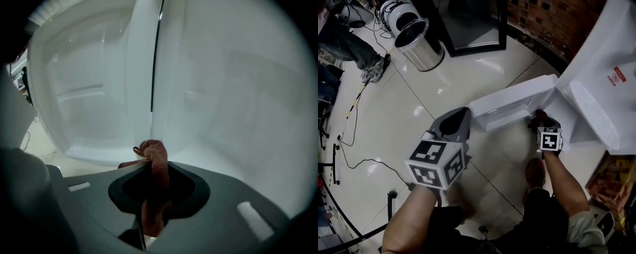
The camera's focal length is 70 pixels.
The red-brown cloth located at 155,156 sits 98 mm from the camera.
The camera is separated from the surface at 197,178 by 57 mm.
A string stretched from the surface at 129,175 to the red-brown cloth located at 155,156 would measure 43 mm.
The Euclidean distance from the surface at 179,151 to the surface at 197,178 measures 143 mm.
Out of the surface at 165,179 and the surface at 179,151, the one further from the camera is the surface at 179,151.
